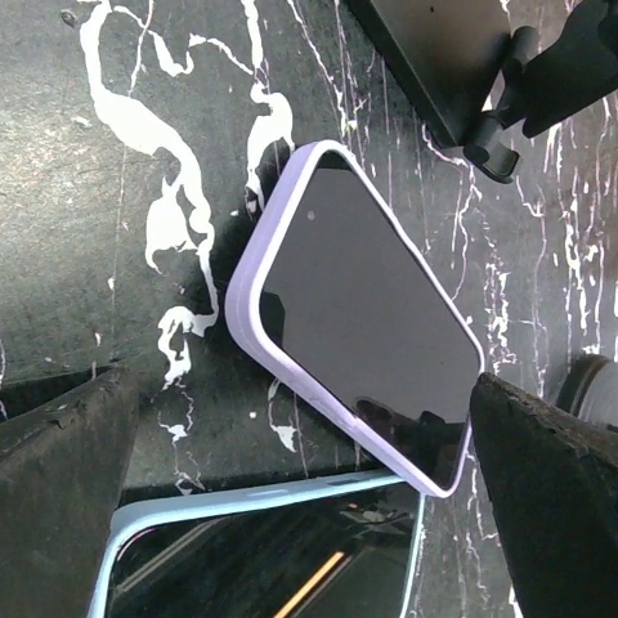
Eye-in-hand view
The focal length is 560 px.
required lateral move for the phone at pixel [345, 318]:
right
